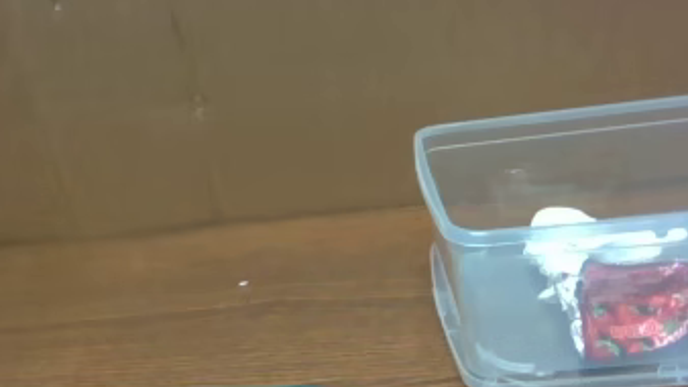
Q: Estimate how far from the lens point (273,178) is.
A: roughly 62.9 cm
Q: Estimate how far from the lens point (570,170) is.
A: roughly 50.6 cm
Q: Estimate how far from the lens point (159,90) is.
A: roughly 59.6 cm
